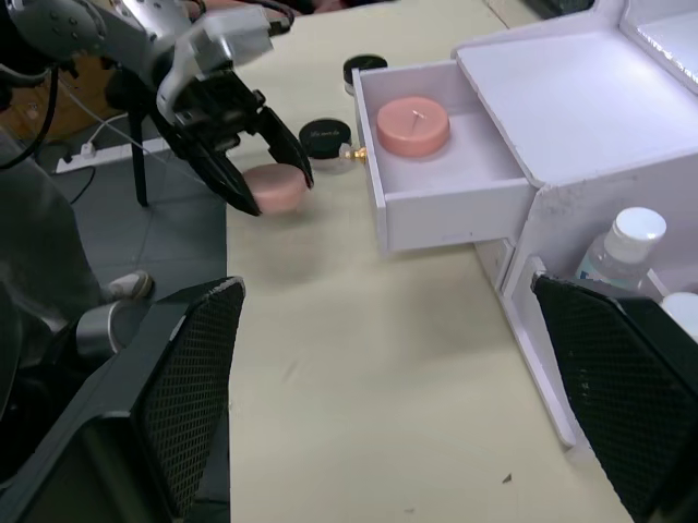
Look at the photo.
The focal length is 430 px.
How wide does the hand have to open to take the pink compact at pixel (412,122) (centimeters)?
roughly 5.1 cm

